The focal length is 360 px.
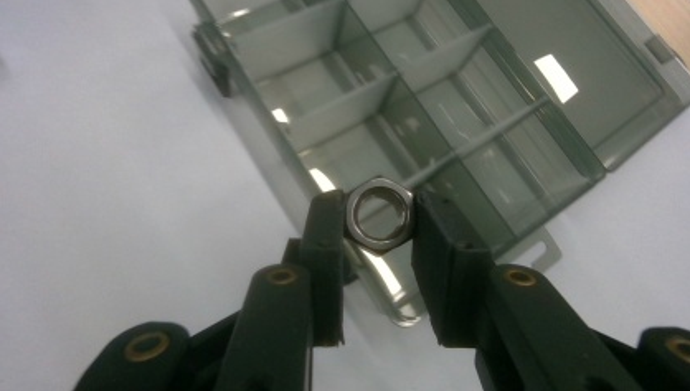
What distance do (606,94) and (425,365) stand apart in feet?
0.70

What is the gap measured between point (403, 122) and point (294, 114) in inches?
2.38

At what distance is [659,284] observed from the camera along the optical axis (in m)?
0.21

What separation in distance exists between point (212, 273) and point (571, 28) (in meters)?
0.28

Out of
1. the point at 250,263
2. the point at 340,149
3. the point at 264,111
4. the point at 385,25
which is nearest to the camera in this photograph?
the point at 264,111

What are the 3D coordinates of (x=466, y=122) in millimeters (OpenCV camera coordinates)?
(73, -44, 217)

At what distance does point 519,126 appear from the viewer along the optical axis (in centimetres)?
21.6

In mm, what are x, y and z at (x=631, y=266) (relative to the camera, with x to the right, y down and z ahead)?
(170, 42, 210)

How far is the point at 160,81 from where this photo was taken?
195 mm

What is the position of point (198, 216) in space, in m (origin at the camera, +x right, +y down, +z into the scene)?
(-0.073, 0.011, 0.180)

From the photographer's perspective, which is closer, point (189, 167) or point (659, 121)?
point (189, 167)

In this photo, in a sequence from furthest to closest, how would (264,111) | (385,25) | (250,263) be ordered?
(385,25)
(250,263)
(264,111)

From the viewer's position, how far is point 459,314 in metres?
0.07

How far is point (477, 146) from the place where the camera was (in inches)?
8.08

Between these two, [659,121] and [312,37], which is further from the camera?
[659,121]

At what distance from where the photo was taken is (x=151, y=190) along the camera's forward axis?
0.589ft

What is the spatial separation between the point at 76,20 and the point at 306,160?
0.15 metres

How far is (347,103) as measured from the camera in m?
0.17

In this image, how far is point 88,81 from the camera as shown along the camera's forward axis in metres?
0.19

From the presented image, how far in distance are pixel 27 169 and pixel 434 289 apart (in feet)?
0.66

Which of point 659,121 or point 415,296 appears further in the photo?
point 659,121

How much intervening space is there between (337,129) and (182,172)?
0.275ft

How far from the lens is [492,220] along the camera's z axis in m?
0.16
